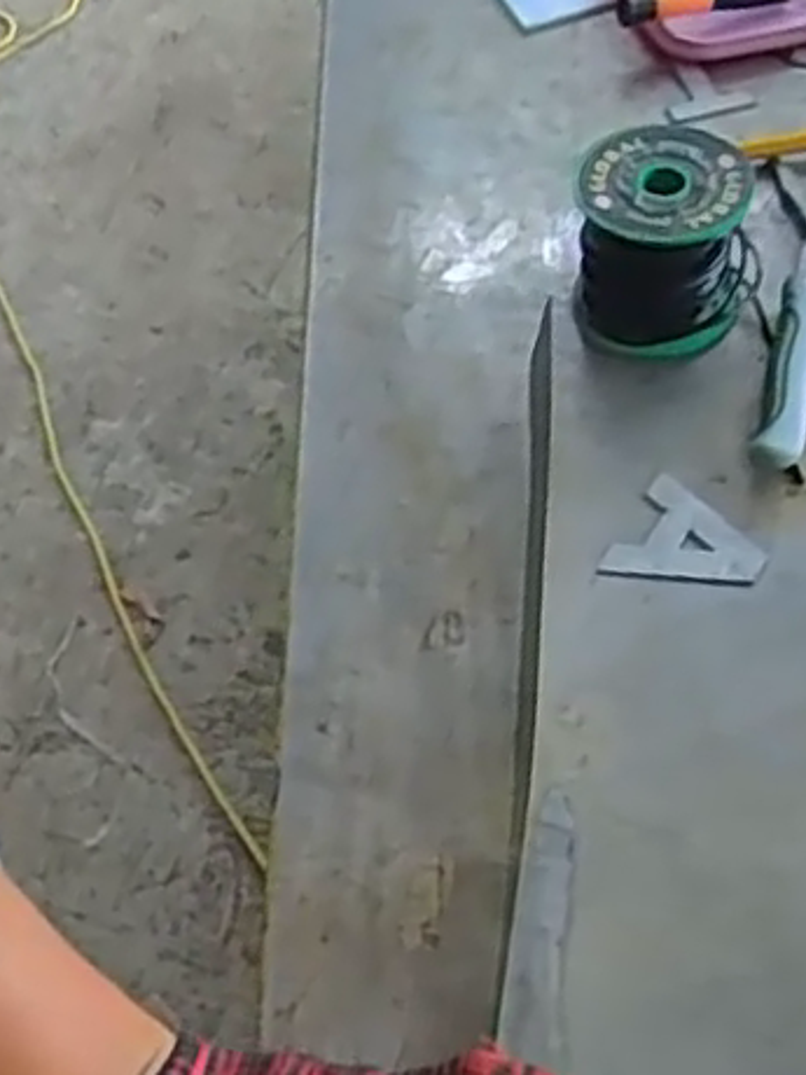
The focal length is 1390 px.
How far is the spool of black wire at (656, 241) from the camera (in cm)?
57.5
